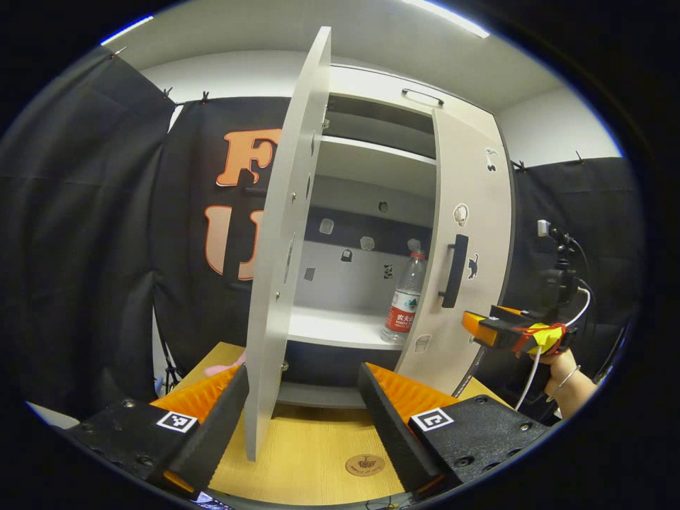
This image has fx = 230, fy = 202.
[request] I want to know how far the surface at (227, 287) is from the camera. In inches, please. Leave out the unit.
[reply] 32.7
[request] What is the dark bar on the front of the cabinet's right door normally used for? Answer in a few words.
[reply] Pulling the door open
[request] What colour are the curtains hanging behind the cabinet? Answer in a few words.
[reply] Black
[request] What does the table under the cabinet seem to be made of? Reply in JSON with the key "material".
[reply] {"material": "wood"}
